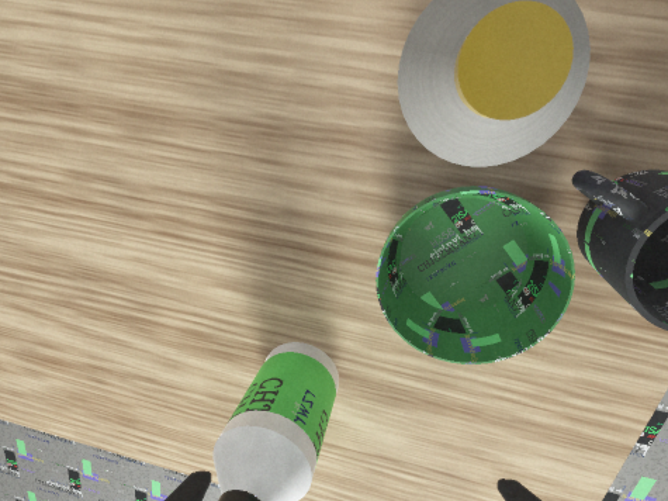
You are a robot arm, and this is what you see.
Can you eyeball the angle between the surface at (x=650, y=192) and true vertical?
1°
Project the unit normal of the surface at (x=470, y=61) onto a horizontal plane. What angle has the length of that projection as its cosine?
90°
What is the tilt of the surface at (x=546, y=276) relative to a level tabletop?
72°
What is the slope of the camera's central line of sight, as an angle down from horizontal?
68°
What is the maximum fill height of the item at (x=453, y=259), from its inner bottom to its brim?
4.6 centimetres
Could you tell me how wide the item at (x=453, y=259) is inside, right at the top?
10.6 centimetres
